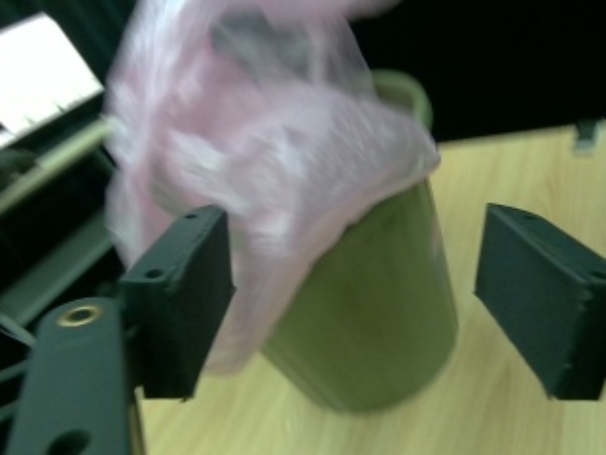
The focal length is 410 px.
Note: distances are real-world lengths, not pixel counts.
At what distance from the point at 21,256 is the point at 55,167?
56.8cm

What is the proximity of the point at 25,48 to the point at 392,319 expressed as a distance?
6.895ft

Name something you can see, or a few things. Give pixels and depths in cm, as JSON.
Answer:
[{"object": "white sheet", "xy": [6, 80], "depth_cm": 171.9}]

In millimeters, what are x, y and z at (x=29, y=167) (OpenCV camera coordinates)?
(-961, -210, 1483)

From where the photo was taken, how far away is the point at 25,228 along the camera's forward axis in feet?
5.985

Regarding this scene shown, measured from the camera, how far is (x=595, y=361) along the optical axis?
0.235ft

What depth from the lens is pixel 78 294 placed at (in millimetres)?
2103

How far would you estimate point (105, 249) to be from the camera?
203.7cm

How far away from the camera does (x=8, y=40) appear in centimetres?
172.8

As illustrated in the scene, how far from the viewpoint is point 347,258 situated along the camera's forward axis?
22.5 centimetres

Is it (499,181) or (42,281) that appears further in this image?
(42,281)

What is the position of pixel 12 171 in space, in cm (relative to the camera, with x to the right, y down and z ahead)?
(-97.3, -18.8, 141.6)

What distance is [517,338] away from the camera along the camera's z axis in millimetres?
90

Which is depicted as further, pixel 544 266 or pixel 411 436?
pixel 411 436

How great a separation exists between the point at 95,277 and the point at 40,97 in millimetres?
896

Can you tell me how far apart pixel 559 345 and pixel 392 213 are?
0.517 ft

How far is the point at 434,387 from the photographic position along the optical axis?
31.4 centimetres

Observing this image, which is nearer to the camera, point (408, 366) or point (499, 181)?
point (408, 366)
